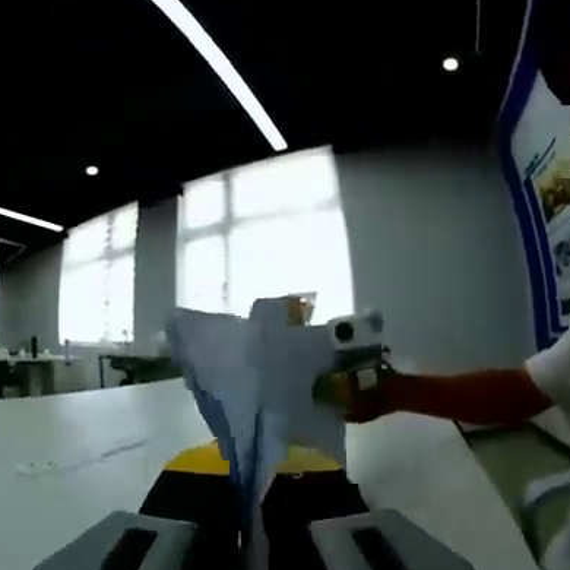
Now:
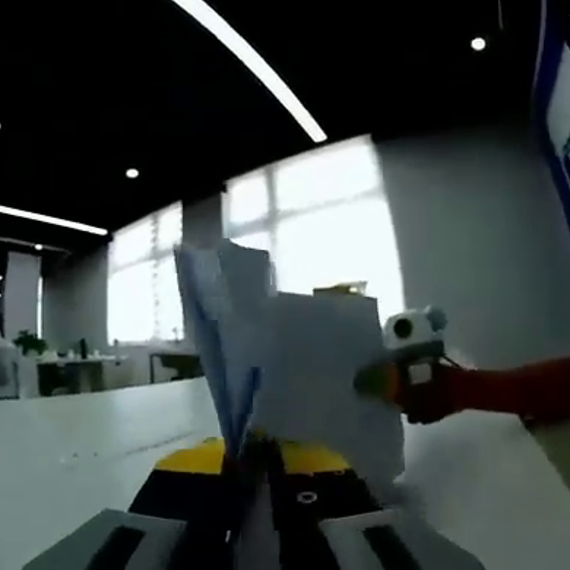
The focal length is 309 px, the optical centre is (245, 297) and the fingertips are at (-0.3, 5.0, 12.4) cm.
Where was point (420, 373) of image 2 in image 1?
[366, 378]
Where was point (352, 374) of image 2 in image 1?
[311, 383]
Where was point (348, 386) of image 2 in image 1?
[307, 394]
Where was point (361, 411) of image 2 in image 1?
[317, 416]
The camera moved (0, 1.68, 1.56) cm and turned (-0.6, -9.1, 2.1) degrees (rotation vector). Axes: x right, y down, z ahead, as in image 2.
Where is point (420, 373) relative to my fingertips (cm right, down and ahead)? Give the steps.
Match in image 1: (366, 378)
Lens distortion: too large to triangulate
Depth by eye ~ 28.2 cm
Right of the camera ~ 18.4 cm
Down from the camera ~ 8.0 cm
From the fingertips = (right, down, depth) - fingertips = (18.4, 8.0, 28.2) - (-0.3, 5.0, 12.4) = (18.7, 3.0, 15.8) cm
Between the fingers? no
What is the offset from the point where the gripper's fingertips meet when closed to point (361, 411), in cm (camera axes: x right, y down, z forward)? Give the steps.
Match in image 1: (317, 416)
Lens distortion: too large to triangulate
Depth by eye ~ 25.9 cm
Right of the camera ~ 10.8 cm
Down from the camera ~ 10.6 cm
From the fingertips = (right, down, depth) - fingertips = (10.8, 10.6, 25.9) - (-0.3, 5.0, 12.4) = (11.1, 5.6, 13.5) cm
Between the fingers? no
